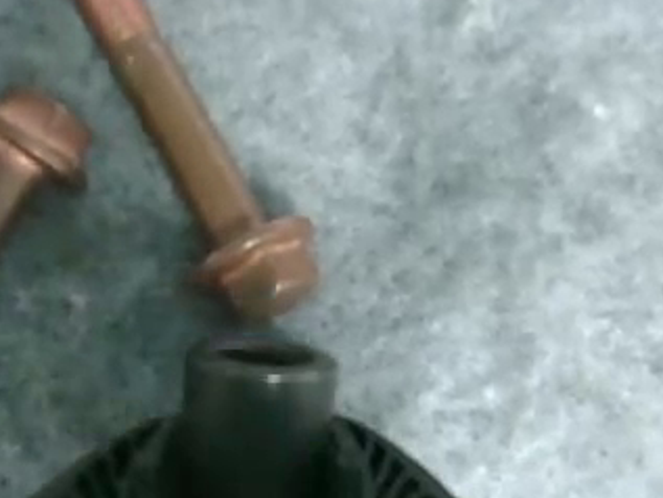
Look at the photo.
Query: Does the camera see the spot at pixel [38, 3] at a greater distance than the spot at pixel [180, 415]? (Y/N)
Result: Y
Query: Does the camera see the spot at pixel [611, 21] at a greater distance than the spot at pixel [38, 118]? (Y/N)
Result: Y
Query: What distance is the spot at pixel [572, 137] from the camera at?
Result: 15.6 cm
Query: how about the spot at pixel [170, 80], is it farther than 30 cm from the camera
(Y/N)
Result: N
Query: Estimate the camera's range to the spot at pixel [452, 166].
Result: 15.2 cm
